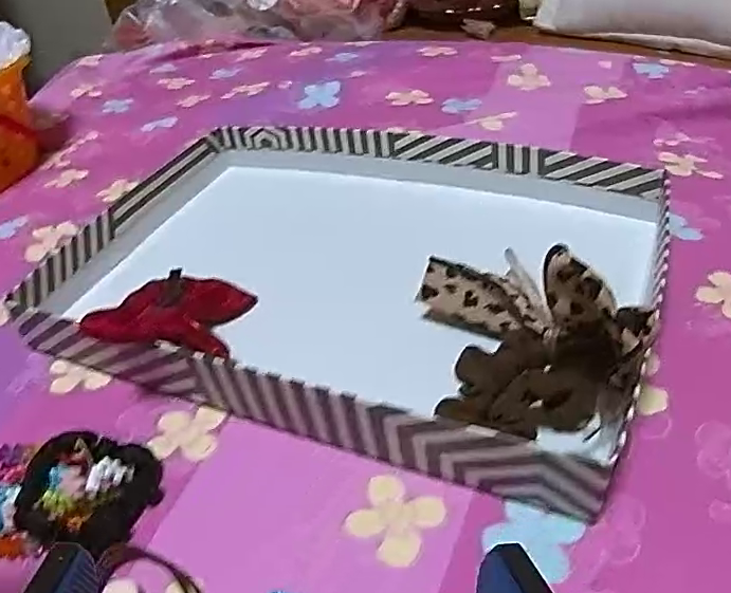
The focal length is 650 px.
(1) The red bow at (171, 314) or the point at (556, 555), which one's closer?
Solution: That's the point at (556, 555).
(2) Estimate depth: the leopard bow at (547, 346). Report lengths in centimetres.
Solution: Approximately 27.5 cm.
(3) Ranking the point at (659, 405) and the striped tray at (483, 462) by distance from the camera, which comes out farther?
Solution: The point at (659, 405) is deeper.
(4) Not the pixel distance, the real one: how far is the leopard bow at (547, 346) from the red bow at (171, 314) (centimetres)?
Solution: I'd say 16.6 cm.
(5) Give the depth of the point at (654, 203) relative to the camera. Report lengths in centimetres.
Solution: It's roughly 36.4 cm from the lens.
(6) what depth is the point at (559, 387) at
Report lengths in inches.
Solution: It's about 9.5 in away.
